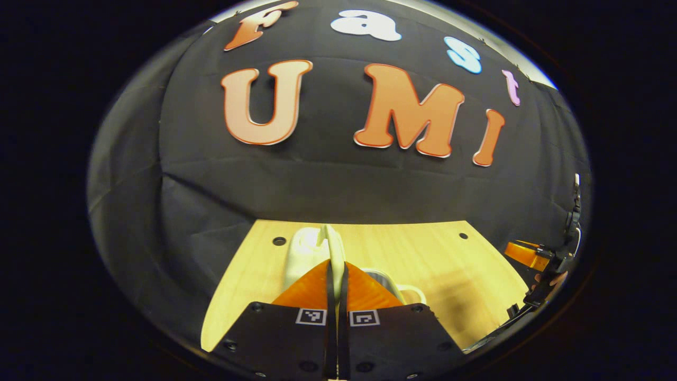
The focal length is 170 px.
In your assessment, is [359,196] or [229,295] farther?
[359,196]

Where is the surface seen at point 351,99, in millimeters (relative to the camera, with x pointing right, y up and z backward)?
(44, 332, -456)

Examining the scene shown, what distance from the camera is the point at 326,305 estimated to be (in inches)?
2.99

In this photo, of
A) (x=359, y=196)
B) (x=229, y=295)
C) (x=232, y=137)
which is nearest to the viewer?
(x=229, y=295)

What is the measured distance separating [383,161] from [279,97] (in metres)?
0.430

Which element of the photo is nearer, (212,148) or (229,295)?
(229,295)

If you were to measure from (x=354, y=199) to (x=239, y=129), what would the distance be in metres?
0.525

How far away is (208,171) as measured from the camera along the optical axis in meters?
0.540

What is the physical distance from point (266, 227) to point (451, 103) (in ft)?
3.095

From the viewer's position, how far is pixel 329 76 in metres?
0.404

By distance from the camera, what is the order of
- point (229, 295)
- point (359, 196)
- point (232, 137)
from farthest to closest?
point (359, 196) > point (232, 137) > point (229, 295)

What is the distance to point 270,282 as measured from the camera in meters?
0.426

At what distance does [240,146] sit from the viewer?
512 millimetres

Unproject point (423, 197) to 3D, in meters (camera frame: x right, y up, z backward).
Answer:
(0.380, -0.023, -0.685)

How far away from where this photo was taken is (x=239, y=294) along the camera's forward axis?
0.354 meters

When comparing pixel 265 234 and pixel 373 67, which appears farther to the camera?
pixel 265 234

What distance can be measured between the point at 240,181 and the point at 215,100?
379 mm

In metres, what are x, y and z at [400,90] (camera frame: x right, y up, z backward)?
(0.205, 0.381, -0.429)

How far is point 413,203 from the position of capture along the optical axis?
70.4 centimetres

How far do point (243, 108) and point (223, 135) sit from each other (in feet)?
0.457

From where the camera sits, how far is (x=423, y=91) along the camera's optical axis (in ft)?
1.375

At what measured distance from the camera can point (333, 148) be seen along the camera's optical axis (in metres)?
0.548

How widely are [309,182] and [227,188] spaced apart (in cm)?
35.0
